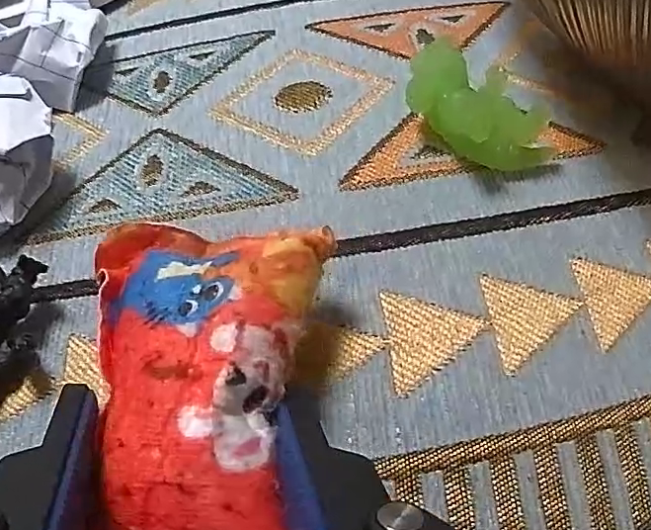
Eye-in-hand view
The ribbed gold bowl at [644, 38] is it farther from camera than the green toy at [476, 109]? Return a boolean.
False
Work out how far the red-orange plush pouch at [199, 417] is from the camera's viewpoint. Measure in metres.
0.103 meters.
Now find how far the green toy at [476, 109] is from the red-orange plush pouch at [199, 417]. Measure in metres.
0.117 meters.
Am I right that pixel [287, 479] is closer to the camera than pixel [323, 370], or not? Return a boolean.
True
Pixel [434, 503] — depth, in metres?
0.120 meters.
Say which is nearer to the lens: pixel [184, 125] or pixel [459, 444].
Pixel [459, 444].
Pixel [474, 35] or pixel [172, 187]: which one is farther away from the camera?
Pixel [474, 35].
